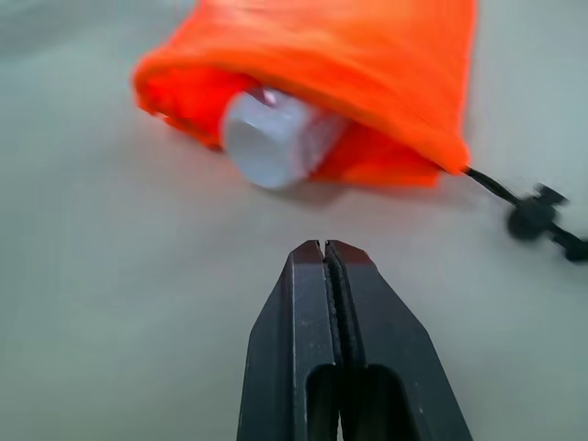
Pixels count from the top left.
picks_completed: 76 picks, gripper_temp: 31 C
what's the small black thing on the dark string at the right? a cord lock toggle
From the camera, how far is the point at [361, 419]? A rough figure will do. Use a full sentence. The camera depth at the point at [361, 419] is 61 mm.
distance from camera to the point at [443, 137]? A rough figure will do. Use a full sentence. The camera depth at the point at [443, 137] is 130 mm.
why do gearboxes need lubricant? It cuts friction and wear between the gear teeth and helps carry heat away.
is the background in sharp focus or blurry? blurry
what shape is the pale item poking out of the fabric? roughly cylindrical
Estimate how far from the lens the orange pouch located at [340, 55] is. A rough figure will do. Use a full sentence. Relative to the camera, the orange pouch located at [340, 55] sits at a depth of 132 mm.
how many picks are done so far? 76 picks
